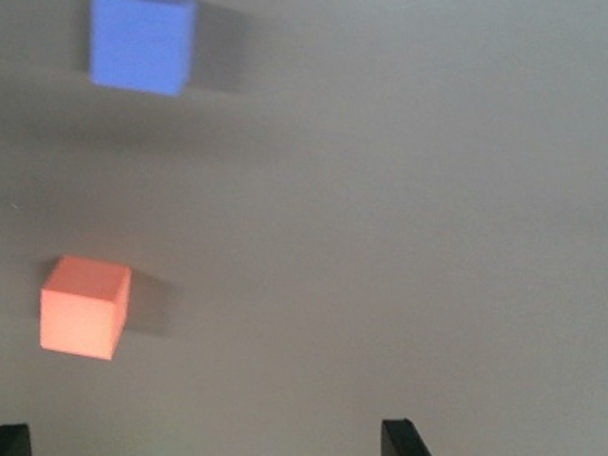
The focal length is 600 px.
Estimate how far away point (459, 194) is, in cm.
49.2
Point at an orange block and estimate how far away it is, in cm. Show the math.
Location: (86, 290)
Endpoints: (75, 354), (91, 260)
Size in the image = sqrt((91 - 75)^2 + (354 - 260)^2) = 95 px
Real size: about 8.4 cm
Distance from the camera = focal length * real size / size in the image = 600 * 8.4 / 95 = 53.1 cm
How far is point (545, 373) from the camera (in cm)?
56.4
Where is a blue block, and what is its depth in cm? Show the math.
Location: (142, 36)
Endpoints: (91, 36), (190, 46)
Size in the image = sqrt((190 - 91)^2 + (46 - 36)^2) = 100 px
Real size: about 6.8 cm
Distance from the camera = focal length * real size / size in the image = 600 * 6.8 / 100 = 40.8 cm
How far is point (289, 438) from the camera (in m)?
0.624
